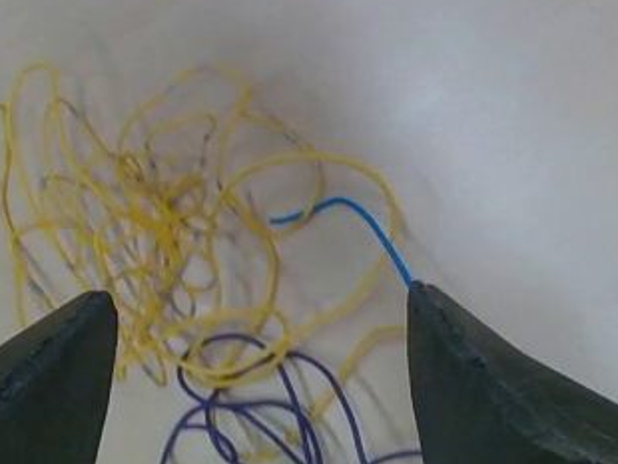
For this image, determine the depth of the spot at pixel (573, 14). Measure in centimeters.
24.1 centimeters
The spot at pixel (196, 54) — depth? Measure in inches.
10.5 inches
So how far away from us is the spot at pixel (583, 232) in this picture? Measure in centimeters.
23.6 centimeters
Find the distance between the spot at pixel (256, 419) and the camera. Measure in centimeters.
25.5 centimeters
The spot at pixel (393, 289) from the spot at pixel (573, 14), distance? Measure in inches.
4.0 inches
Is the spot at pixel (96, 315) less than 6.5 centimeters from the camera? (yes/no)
no
